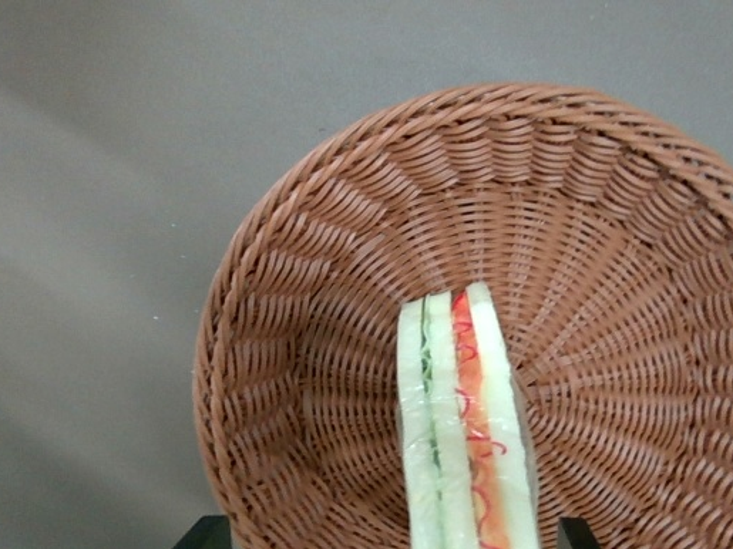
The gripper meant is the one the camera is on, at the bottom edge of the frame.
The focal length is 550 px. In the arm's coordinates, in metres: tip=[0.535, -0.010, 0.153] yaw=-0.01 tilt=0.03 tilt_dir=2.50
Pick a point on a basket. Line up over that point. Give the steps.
Basket: at (264, 356)
Spot straight below the gripper: (412, 452)
Offset right in the picture ≈ -0.078 m
Offset up in the picture ≈ 0.031 m
Picture right, in the arm's axes = (cos(yaw), sin(yaw)) = (cos(-0.01), sin(-0.01)) = (1.000, -0.010)
Picture up, in the arm's axes = (-sin(yaw), cos(yaw)) = (0.010, 1.000)
Move = offset right * picture right + offset up * picture up = -0.078 * (1.000, -0.010) + 0.031 * (0.010, 1.000) = (-0.078, 0.032) m
New position = tip + move = (0.535, -0.010) + (-0.078, 0.032) = (0.457, 0.022) m
Distance to move = sqrt((-0.078)^2 + 0.032^2) = 0.084 m
Already lined up (within 0.02 m)? 0.084 >= 0.02, so no
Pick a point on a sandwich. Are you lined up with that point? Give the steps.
Sandwich: at (466, 471)
Spot straight below the gripper: (412, 452)
Offset right in the picture ≈ 0.022 m
Offset up in the picture ≈ -0.006 m
Picture right, in the arm's axes = (cos(yaw), sin(yaw)) = (cos(-0.01), sin(-0.01)) = (1.000, -0.010)
Picture up, in the arm's axes = (-sin(yaw), cos(yaw)) = (0.010, 1.000)
Move = offset right * picture right + offset up * picture up = 0.022 * (1.000, -0.010) + (-0.006) * (0.010, 1.000) = (0.022, -0.006) m
New position = tip + move = (0.535, -0.010) + (0.022, -0.006) = (0.557, -0.016) m
Distance to move = sqrt(0.022^2 + (-0.006)^2) = 0.023 m
Lined up (within 0.02 m)? 0.023 >= 0.02, so no
